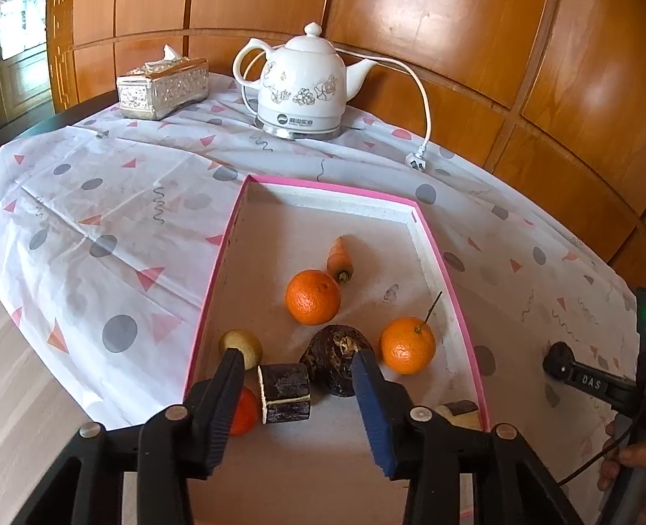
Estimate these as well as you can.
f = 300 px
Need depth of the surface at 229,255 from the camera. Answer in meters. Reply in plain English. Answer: About 0.238 metres from the camera.
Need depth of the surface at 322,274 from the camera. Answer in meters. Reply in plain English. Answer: About 0.208 metres from the camera.
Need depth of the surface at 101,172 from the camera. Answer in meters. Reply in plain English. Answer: About 0.312 metres from the camera.
